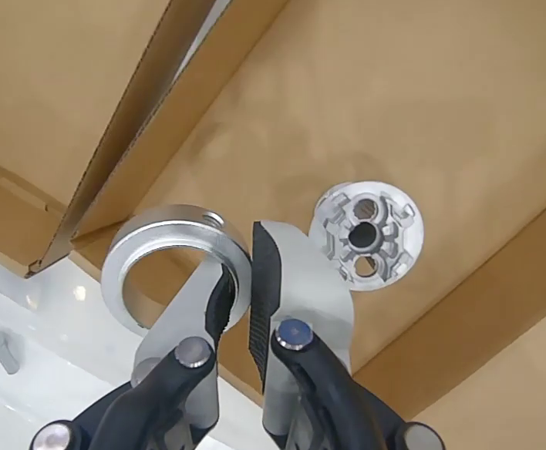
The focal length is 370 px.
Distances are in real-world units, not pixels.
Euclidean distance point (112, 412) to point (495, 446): 22.6 cm
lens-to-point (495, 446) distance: 20.6 cm
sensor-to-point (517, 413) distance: 20.0 cm
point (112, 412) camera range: 6.9 cm
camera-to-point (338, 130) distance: 23.0 cm
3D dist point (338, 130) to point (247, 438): 19.1 cm
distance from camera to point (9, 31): 22.8 cm
